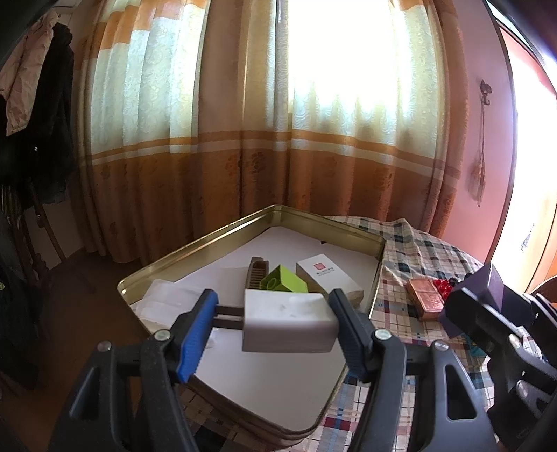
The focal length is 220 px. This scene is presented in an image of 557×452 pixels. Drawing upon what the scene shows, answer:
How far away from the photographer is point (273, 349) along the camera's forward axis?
0.288 ft

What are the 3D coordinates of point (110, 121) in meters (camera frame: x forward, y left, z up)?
(0.768, 0.881, 0.575)

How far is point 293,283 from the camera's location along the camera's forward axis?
0.631ft

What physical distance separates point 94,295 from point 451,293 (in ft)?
4.748

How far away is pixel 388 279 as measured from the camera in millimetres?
281

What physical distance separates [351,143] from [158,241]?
95.9 cm

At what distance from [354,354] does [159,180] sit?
0.981 m

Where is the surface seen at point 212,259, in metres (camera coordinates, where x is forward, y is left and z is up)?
(0.264, 0.085, -0.043)

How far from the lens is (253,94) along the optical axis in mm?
640

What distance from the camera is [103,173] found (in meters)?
0.873

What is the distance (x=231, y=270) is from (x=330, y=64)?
0.701 metres

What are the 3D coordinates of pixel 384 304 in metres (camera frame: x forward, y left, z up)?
(0.235, -0.135, -0.098)

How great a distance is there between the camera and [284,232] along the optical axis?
1.183 ft

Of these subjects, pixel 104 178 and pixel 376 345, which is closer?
pixel 376 345

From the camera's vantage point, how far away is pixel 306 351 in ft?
0.295

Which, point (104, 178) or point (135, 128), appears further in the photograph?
point (104, 178)

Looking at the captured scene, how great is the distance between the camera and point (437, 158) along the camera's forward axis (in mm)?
540

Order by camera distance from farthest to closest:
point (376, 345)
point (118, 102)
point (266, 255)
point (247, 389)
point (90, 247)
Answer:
point (90, 247) > point (118, 102) > point (266, 255) > point (247, 389) > point (376, 345)

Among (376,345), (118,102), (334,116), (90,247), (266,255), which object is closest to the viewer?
(376,345)

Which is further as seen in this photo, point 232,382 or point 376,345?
point 232,382

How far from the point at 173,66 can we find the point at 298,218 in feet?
2.709

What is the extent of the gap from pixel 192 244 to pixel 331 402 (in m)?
0.204

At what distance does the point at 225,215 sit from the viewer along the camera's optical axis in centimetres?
76.2
